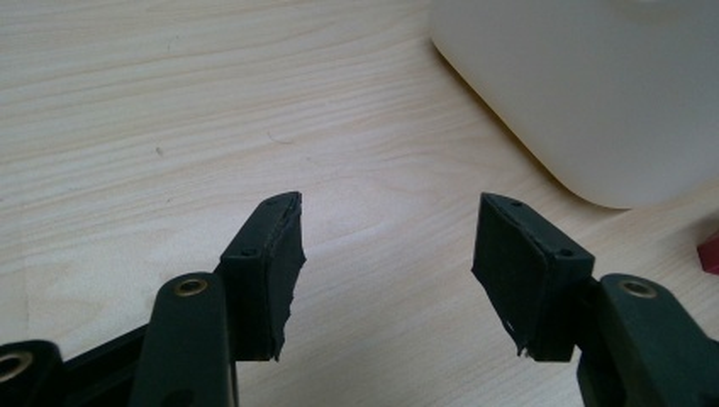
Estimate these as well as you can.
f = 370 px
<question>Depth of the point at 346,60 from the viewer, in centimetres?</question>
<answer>22.1 centimetres</answer>
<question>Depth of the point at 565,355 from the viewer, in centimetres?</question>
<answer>7.7 centimetres</answer>
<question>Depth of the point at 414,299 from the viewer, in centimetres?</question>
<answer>14.7 centimetres</answer>
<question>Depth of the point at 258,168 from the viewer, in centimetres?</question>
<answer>17.3 centimetres</answer>
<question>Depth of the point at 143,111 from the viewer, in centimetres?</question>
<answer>18.5 centimetres</answer>
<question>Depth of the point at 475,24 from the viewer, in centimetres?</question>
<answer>18.6 centimetres</answer>
